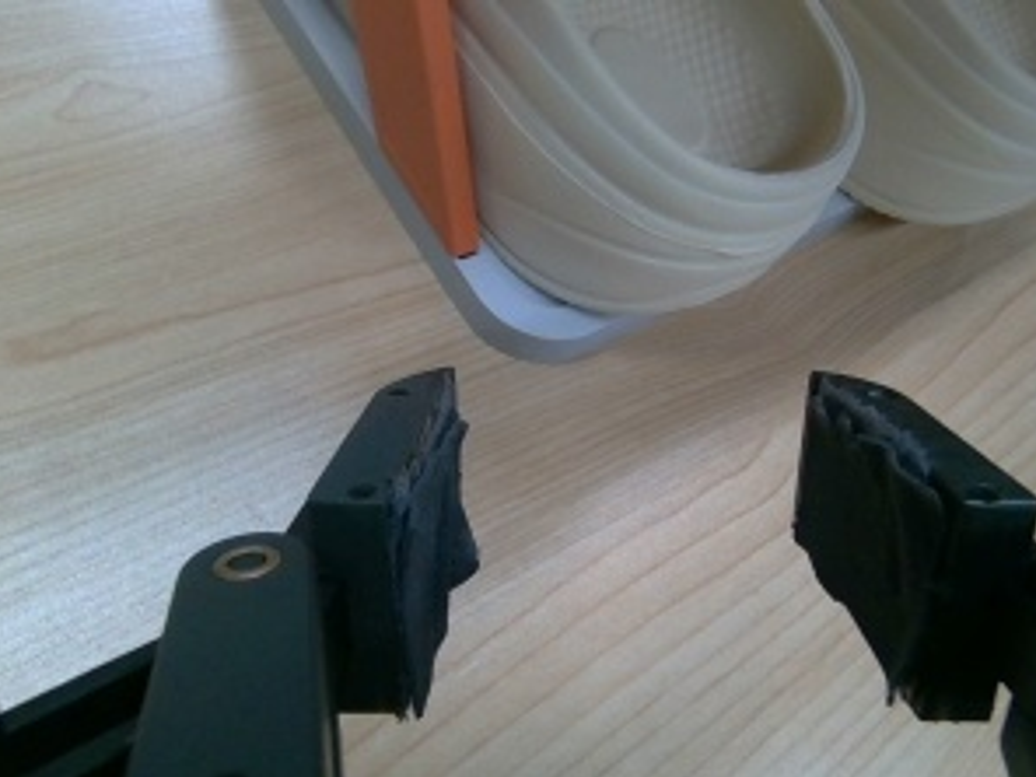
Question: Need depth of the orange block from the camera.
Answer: About 15.8 centimeters

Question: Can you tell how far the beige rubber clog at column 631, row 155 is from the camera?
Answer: About 14.8 centimeters

